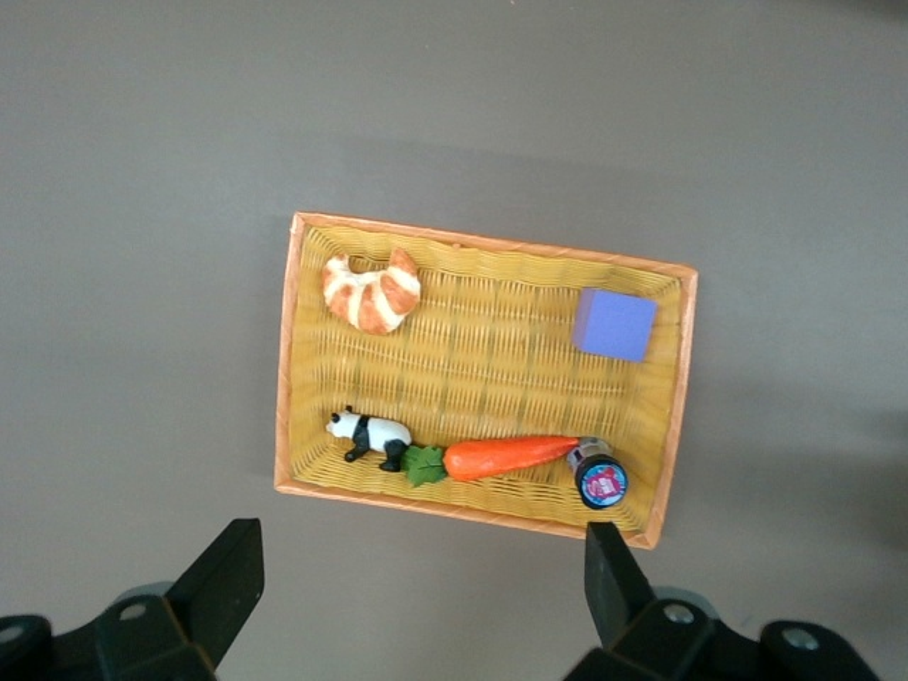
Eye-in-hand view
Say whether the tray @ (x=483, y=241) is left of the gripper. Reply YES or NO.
NO.
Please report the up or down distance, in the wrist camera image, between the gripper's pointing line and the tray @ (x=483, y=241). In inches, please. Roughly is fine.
5 in up.
